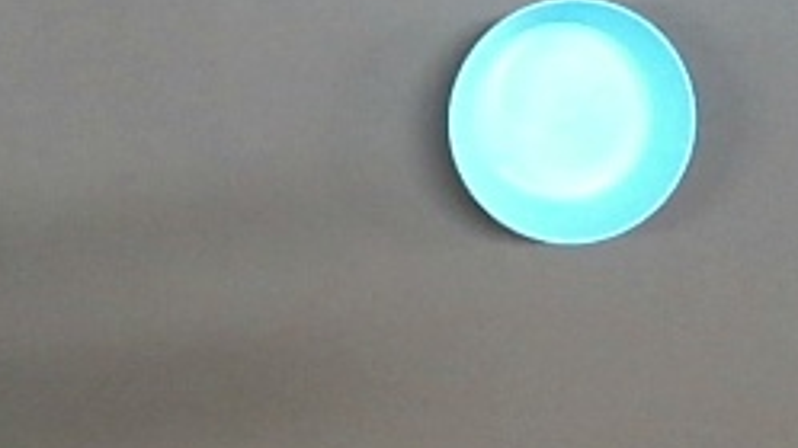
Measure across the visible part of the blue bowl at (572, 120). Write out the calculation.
True size ≈ 12.4 cm
Edges: (447, 121), (697, 121)
Size in the image = 697 − 447 = 250 px
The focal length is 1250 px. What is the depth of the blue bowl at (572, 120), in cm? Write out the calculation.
Depth = focal length × true size ÷ size in the image = 1250 × 12.4 ÷ 250 = 62.0 cm
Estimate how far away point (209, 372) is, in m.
0.652
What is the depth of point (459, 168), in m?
0.614
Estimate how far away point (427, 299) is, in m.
0.649
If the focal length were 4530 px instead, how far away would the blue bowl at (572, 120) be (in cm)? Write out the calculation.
Depth = focal length × true size ÷ size in the image = 4530 × 12.4 ÷ 250 = 224.7 cm
